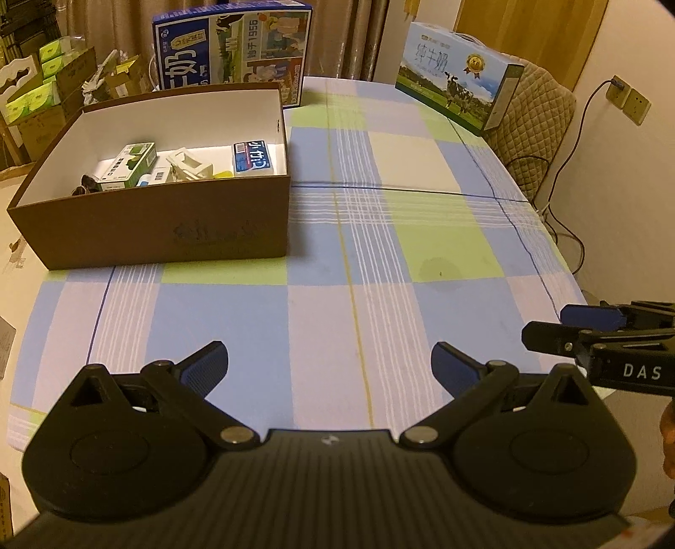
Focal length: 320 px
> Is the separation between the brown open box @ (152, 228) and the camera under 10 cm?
no
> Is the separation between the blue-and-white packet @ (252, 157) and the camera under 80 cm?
yes
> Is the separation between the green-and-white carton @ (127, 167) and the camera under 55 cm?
yes
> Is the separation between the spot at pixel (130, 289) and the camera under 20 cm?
no
